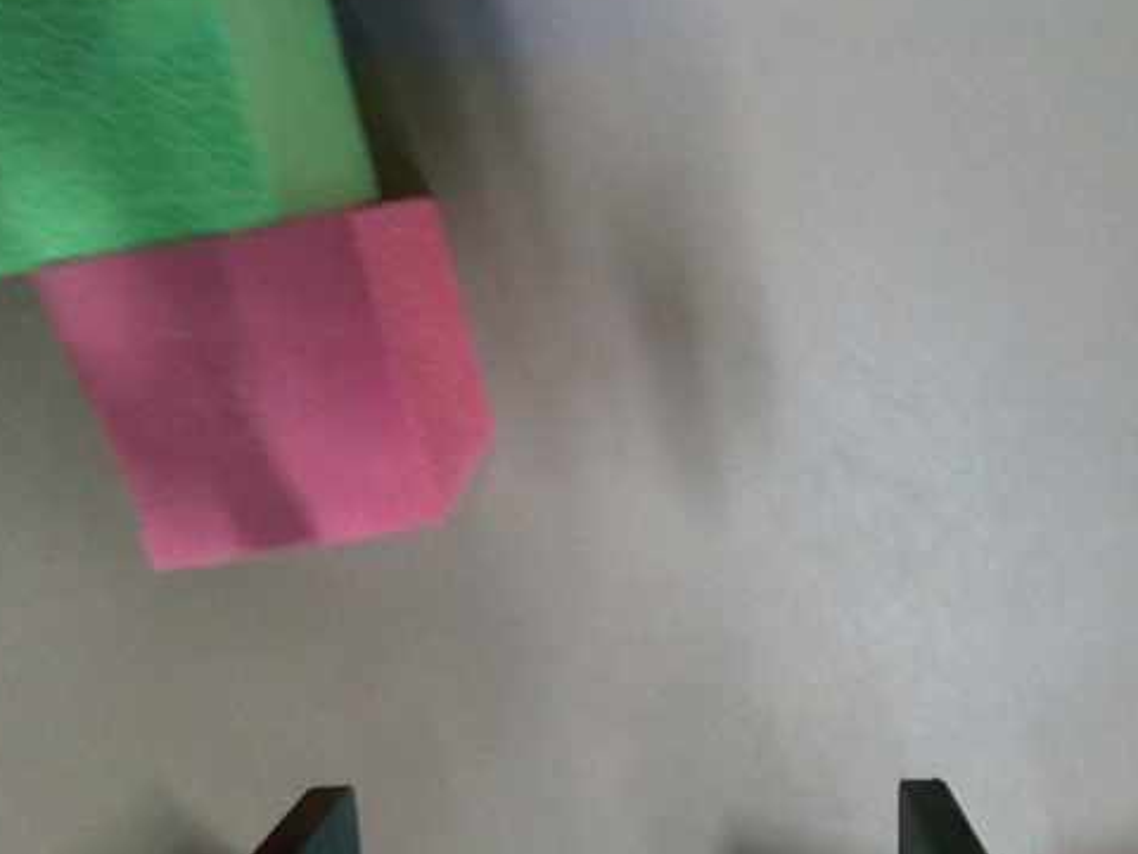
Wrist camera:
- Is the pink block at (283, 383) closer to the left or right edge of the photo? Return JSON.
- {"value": "left"}
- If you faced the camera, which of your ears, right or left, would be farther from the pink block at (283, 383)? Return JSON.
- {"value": "left"}
